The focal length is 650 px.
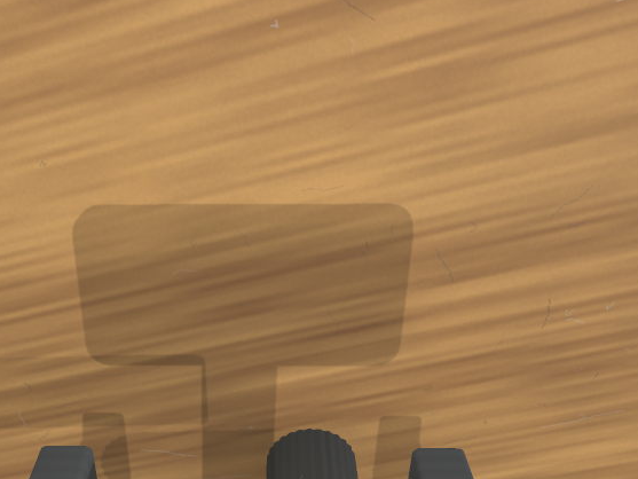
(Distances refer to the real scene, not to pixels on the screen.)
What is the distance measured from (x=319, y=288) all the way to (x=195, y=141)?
0.040 m

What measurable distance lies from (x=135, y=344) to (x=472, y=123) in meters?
0.083

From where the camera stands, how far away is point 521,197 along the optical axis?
0.128 metres

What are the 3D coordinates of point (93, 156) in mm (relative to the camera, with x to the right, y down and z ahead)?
(-42, -16, 119)

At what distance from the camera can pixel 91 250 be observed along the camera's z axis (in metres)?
0.128

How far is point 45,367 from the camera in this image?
14.1cm

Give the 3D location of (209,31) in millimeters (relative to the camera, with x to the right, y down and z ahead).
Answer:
(-19, -35, 110)

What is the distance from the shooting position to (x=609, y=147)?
0.408ft

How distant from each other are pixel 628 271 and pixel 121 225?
10.2cm

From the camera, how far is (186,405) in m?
0.148

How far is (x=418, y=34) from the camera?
0.370ft

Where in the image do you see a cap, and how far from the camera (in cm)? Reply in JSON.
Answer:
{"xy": [312, 477], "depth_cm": 14.1}

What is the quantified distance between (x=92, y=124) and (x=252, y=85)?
3.0 centimetres

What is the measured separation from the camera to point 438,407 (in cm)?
15.2

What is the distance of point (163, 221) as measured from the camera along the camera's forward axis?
0.126 m
